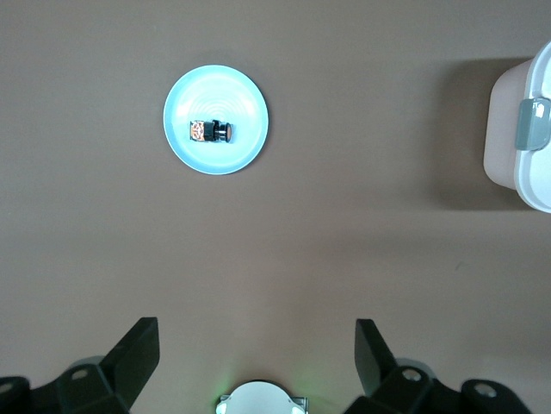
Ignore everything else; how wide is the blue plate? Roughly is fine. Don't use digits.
Eighteen centimetres
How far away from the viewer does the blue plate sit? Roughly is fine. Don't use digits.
Fifty-eight centimetres
